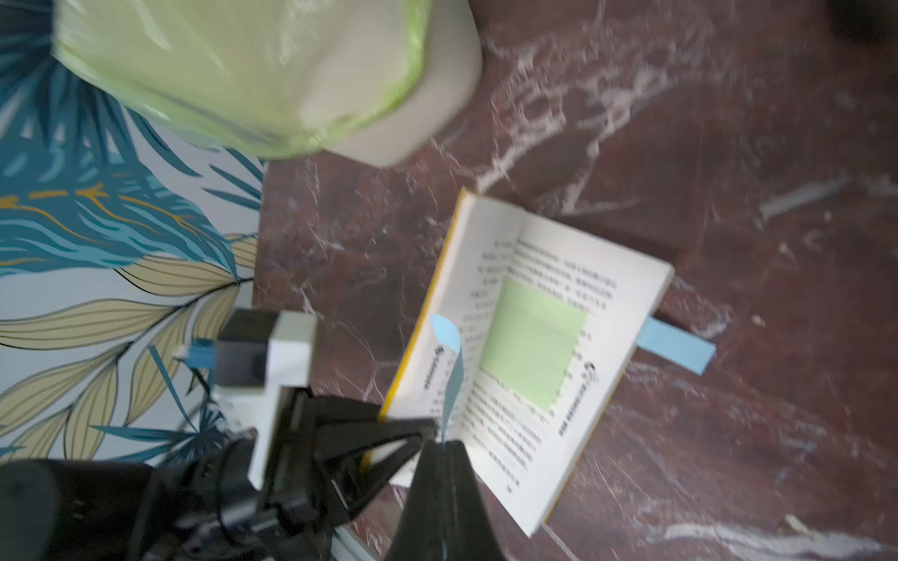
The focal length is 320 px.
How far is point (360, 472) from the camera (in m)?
0.222
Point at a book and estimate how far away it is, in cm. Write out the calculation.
Location: (550, 297)
Edges: (414, 330), (607, 402)
Size in the image = √((607 - 414)² + (402 - 330)²) = 206 px
Real size ≈ 14.5 cm
Distance = focal length · real size / size in the image = 320 · 14.5 / 206 = 22.5 cm
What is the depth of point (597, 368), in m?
0.225
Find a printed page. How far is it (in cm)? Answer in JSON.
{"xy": [484, 230], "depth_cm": 19.9}
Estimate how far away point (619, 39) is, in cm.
24.1
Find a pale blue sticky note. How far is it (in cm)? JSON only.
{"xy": [662, 340], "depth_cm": 21.1}
